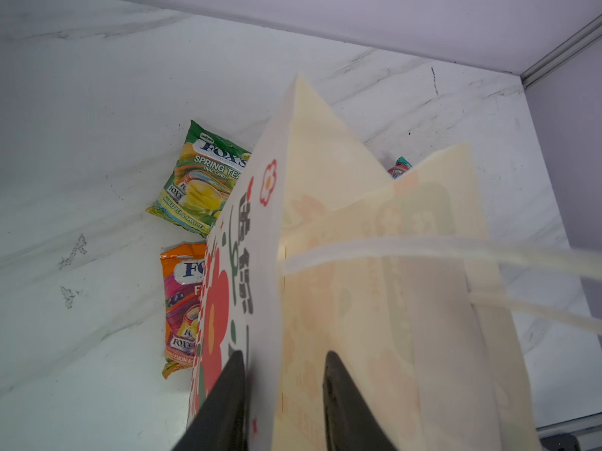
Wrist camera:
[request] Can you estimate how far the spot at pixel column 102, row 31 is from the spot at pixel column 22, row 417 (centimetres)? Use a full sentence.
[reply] The actual distance between the spot at pixel column 22, row 417 and the spot at pixel column 102, row 31 is close to 52.0 centimetres.
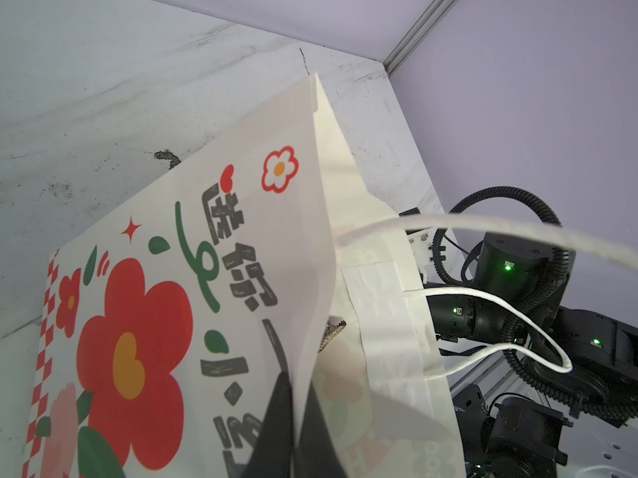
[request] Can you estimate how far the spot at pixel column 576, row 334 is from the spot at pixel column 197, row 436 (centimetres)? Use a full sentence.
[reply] The actual distance between the spot at pixel column 197, row 436 and the spot at pixel column 576, row 334 is close to 32.9 centimetres.
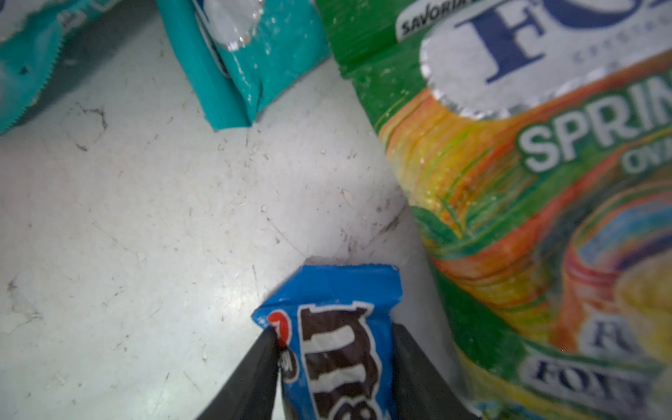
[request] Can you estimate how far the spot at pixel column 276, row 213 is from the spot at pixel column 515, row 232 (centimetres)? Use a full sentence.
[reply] The actual distance between the spot at pixel column 515, row 232 and the spot at pixel column 276, row 213 is close to 8.1 centimetres.
